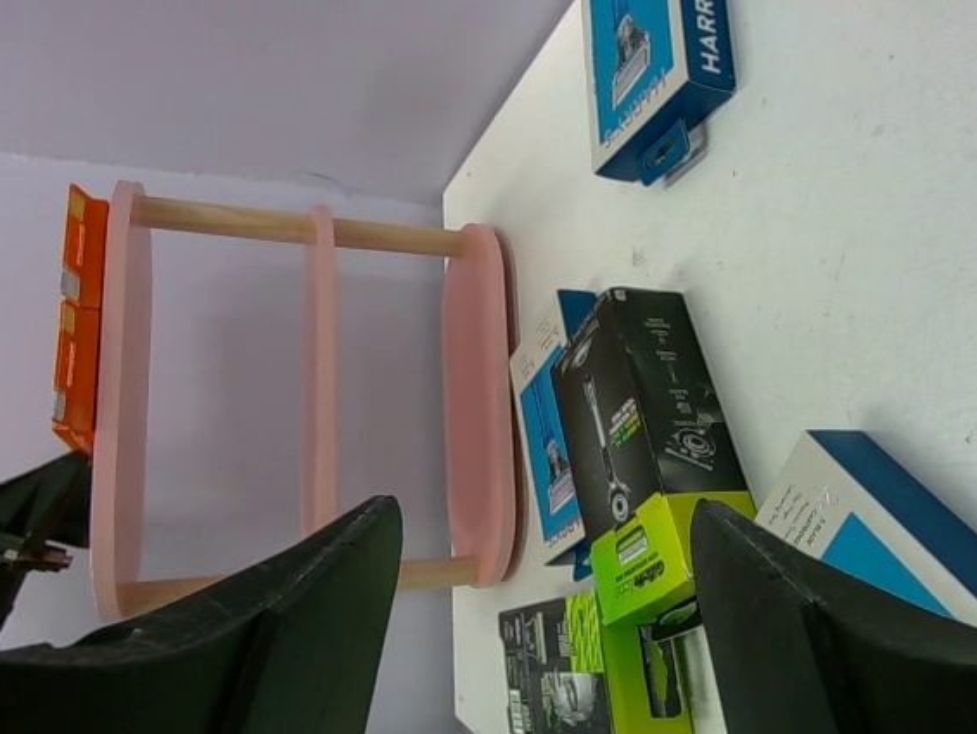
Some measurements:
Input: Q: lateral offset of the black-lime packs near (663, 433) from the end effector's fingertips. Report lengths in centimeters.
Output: The off-center distance of the black-lime packs near (663, 433) from the gripper centerline is 6.6 cm to the right.
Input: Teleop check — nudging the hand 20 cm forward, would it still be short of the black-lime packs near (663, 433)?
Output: No
